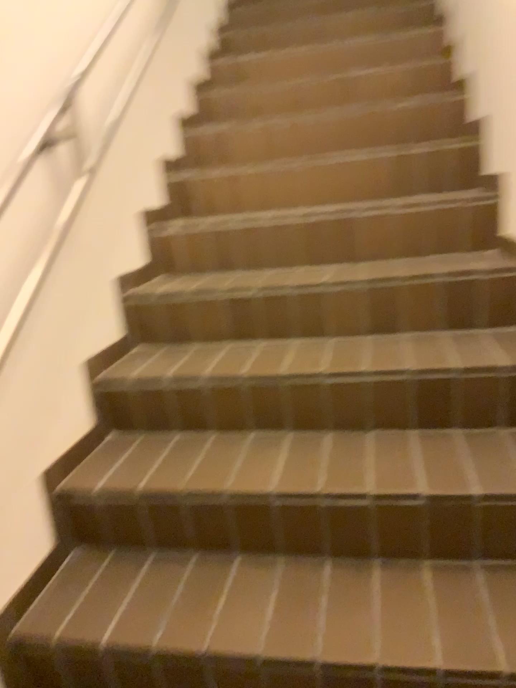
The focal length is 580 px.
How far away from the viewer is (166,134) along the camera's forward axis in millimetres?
2248

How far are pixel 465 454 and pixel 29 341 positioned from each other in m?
1.02

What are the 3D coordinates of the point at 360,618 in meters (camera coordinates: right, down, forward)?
(0.20, 0.54, 1.11)

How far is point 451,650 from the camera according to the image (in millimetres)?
1025

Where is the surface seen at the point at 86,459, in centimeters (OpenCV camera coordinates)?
(-44, 32, 150)

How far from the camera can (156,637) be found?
3.69ft

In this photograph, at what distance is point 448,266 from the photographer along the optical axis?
1700 millimetres

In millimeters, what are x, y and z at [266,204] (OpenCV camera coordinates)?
(35, -503, 2199)

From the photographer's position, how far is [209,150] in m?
2.51

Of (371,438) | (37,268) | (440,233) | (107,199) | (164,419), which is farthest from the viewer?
(440,233)

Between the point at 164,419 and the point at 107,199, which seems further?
the point at 107,199

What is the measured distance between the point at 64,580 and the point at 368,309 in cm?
106

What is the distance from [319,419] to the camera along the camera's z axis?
1.52m

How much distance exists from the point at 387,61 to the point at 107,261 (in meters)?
1.72

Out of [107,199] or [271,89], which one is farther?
[271,89]

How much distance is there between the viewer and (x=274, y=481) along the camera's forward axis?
1.33m

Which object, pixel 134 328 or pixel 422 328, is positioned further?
pixel 134 328

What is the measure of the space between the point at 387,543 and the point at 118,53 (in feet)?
5.30

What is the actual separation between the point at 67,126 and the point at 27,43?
0.70ft

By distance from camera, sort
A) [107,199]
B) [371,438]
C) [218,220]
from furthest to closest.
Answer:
[218,220], [107,199], [371,438]

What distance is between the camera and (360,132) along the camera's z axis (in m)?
2.24

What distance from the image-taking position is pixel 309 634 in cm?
109

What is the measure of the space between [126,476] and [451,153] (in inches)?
61.0
